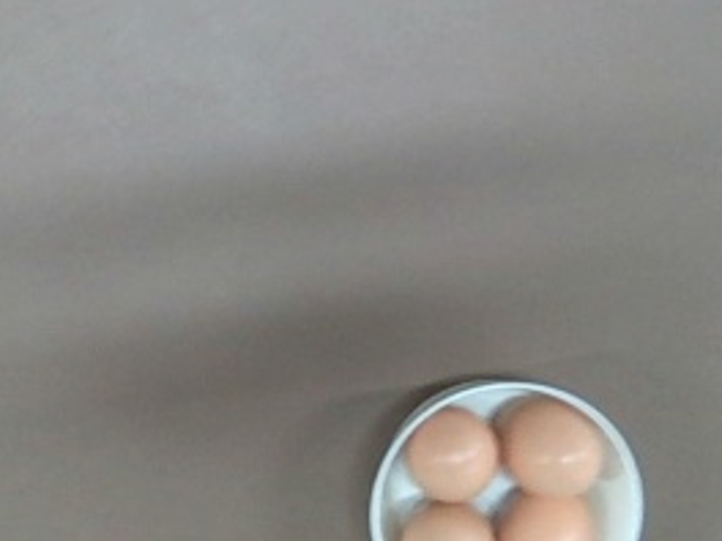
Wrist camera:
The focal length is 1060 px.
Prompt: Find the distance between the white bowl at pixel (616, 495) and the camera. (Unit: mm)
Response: 479 mm.

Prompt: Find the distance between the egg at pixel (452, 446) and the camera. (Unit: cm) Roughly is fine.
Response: 46 cm.

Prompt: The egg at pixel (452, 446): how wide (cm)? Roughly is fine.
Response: 4 cm.

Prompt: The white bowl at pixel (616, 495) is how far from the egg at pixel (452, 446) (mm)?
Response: 84 mm.

